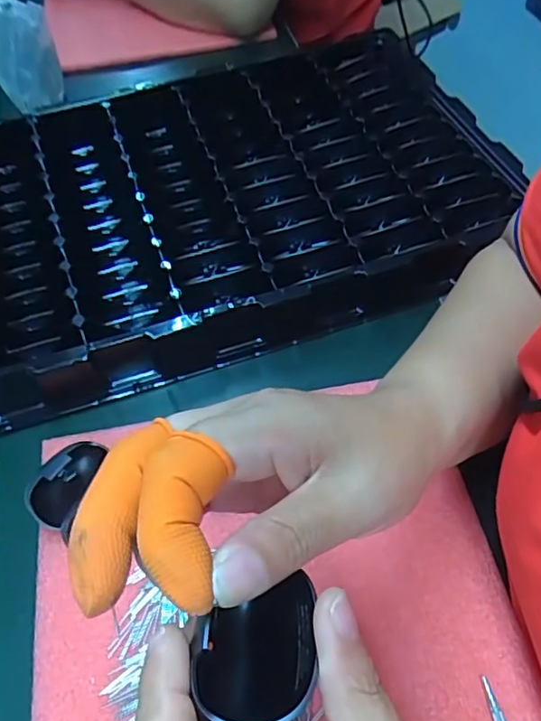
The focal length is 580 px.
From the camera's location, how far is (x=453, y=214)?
479 millimetres

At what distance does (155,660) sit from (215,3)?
0.82 meters

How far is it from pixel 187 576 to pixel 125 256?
41.9cm

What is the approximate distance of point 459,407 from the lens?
0.779ft

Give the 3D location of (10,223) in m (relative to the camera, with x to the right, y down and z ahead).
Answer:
(-0.225, -0.114, 0.557)

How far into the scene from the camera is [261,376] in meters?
0.45

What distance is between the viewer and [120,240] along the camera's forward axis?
552 mm

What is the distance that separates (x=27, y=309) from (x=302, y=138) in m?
0.28

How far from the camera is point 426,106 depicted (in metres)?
0.58

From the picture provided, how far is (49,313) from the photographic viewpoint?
1.626 ft

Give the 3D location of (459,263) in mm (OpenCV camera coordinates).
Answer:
(148, -73, 459)

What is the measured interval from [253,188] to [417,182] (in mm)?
139

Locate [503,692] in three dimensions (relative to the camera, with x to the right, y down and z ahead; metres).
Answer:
(0.120, 0.170, 0.266)

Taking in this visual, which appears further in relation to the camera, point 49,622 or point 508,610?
point 49,622

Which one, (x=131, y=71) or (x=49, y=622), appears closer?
(x=49, y=622)

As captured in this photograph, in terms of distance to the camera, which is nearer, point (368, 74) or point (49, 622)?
point (49, 622)

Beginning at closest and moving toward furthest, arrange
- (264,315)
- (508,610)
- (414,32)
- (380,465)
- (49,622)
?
(380,465)
(508,610)
(49,622)
(264,315)
(414,32)

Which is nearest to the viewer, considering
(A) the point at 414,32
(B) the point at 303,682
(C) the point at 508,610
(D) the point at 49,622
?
(B) the point at 303,682

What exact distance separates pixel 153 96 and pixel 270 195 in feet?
0.63

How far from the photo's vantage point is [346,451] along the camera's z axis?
7.48 inches

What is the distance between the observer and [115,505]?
17.5cm

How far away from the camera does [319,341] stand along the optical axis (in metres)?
0.46

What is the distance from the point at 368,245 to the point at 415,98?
0.20 m
